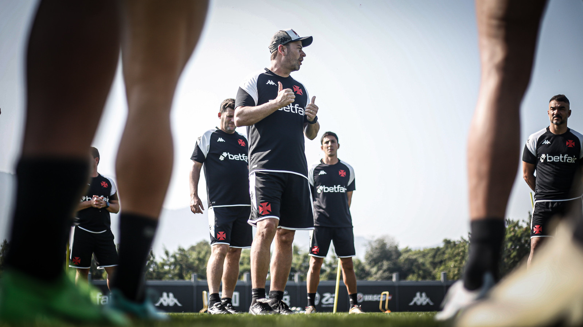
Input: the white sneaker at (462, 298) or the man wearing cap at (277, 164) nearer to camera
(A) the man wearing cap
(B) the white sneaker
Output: B
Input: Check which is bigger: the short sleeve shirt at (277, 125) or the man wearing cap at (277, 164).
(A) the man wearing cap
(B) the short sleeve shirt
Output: A
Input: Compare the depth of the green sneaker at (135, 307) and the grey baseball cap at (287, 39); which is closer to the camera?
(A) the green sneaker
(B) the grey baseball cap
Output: A
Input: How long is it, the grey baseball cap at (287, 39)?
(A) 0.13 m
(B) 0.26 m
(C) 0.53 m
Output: B
